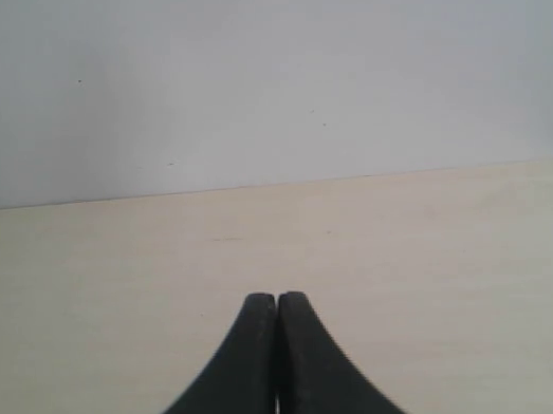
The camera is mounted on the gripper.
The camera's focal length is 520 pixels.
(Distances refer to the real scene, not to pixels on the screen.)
Going straight from the spot at pixel column 373, row 166 to the spot at pixel column 130, row 341 covers 39.3 centimeters.
The vector from the spot at pixel column 129, row 41 to the spot at pixel column 544, row 243 has a length of 50.0 centimeters.
The spot at pixel column 544, row 243 lies at roughly 50.6 centimeters from the camera.
The spot at pixel column 51, row 194 and the spot at pixel column 25, row 146 are 7.1 centimeters apart.
The nearer to the camera, of the spot at pixel column 234, row 374 and the spot at pixel column 51, row 194, is the spot at pixel column 234, row 374.
The distance between the lens and the spot at pixel column 25, row 146 is 66.2 centimeters.
